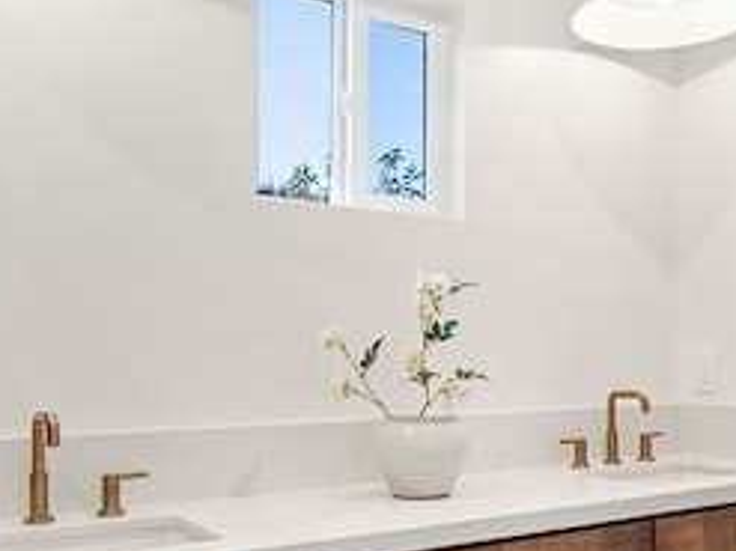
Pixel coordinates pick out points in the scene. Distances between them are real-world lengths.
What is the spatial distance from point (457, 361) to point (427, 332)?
0.29 meters

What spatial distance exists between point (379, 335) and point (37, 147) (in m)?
0.87

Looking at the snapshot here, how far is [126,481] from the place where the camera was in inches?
76.6

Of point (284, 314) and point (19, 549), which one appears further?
point (284, 314)

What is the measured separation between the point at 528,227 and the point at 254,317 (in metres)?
0.86

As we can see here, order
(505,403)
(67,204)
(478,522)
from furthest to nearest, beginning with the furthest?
1. (505,403)
2. (67,204)
3. (478,522)

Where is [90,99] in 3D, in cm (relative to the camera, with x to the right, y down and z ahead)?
(-57, -36, 205)

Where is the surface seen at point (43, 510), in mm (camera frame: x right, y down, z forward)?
(-626, 469, 1816)

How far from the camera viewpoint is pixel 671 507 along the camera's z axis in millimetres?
1909

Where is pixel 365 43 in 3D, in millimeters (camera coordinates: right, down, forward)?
(8, -607, 2488)

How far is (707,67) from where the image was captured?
2.73 metres

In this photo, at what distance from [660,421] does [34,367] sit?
178 centimetres

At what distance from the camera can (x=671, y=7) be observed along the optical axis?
231 centimetres

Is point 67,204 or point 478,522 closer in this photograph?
point 478,522

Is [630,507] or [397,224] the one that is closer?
[630,507]

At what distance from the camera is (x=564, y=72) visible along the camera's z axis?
2.65 metres

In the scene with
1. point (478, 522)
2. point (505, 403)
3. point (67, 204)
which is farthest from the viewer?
point (505, 403)

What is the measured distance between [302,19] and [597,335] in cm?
120

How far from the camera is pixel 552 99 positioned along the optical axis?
103 inches

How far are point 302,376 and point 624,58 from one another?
4.68ft

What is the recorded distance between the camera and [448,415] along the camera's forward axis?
86.4 inches

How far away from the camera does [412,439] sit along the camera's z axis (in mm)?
1964

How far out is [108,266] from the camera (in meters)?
2.03
